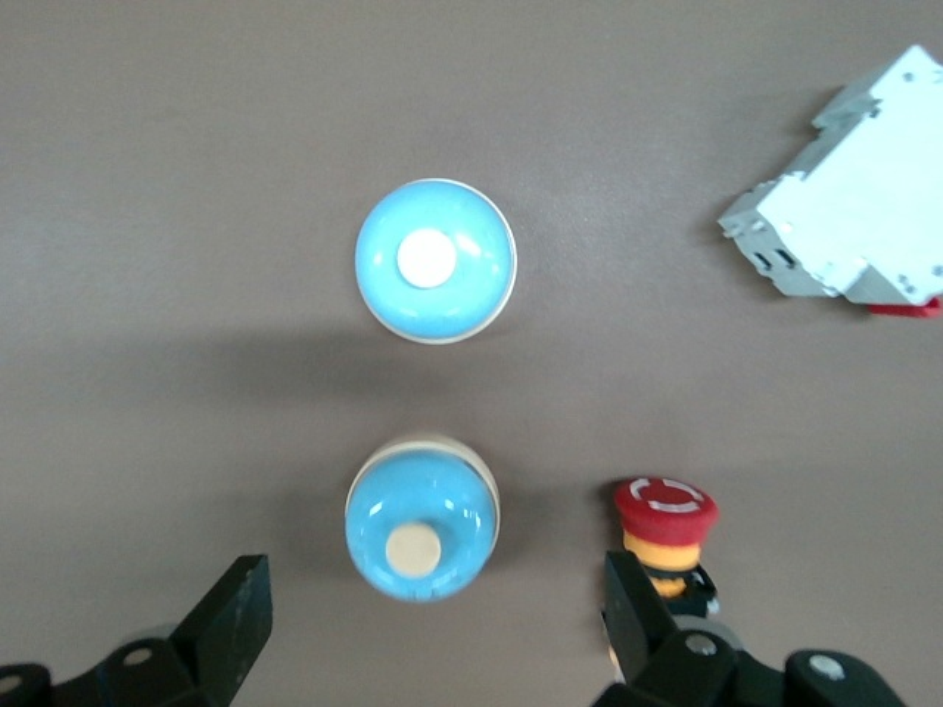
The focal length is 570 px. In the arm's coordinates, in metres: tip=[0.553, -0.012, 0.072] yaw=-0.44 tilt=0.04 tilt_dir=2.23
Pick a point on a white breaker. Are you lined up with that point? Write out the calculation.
White breaker: pixel (855, 215)
Spot straight below the gripper: (448, 506)
Gap right in the picture: about 0.140 m
Gap up in the picture: about 0.102 m
Picture right, in the arm's axes = (cos(yaw), sin(yaw)) = (cos(-0.44), sin(-0.44)) = (0.905, -0.426)
Picture up, in the arm's axes = (-sin(yaw), cos(yaw)) = (0.426, 0.905)
Move = gap right * picture right + gap up * picture up = 0.140 * (0.905, -0.426) + 0.102 * (0.426, 0.905) = (0.170, 0.033) m
New position = tip + move = (0.553, -0.012) + (0.170, 0.033) = (0.723, 0.021) m
Distance to move = sqrt(0.170^2 + 0.033^2) = 0.173 m
Lined up (within 0.02 m)? 0.173 >= 0.02, so no
